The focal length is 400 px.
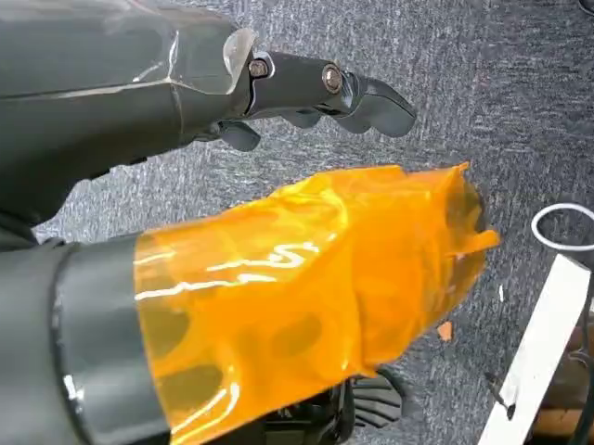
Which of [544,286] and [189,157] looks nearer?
[544,286]

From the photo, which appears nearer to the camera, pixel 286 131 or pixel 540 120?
pixel 540 120

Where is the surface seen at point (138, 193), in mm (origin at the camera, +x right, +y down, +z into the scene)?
(-366, -68, 934)

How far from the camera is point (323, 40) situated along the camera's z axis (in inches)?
28.41

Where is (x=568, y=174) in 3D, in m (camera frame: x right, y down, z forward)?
(0.386, -0.068, 0.548)

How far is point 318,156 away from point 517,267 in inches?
14.87

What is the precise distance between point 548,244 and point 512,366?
190 mm

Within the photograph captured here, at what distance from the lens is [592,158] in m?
0.535

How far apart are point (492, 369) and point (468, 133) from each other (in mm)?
369

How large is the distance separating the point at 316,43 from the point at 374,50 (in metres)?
0.113

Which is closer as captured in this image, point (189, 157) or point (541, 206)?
point (541, 206)

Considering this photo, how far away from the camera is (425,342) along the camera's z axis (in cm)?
64.8

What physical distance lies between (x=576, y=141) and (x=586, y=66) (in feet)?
0.345

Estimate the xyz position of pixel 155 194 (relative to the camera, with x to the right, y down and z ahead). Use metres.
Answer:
(-0.319, -0.064, 0.910)

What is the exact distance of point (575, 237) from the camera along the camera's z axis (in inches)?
21.43

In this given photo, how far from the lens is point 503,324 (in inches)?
23.33

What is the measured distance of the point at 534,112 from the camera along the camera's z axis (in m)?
0.568

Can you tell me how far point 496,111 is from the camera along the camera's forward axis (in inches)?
23.31

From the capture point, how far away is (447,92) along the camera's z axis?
24.62 inches

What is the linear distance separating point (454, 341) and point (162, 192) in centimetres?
66.8

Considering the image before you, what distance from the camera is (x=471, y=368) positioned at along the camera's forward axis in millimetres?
617
